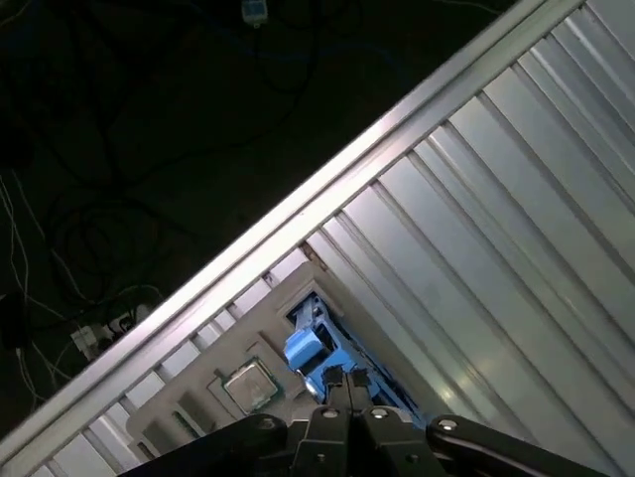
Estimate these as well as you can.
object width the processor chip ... 3.4 cm
